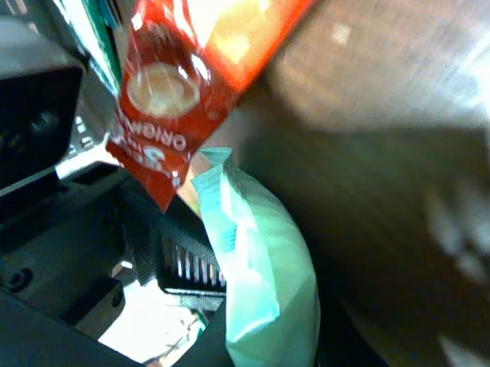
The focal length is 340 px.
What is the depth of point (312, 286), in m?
0.072
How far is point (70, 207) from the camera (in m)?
0.122
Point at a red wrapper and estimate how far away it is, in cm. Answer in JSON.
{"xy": [208, 38], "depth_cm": 6.7}
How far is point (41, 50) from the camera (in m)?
0.085
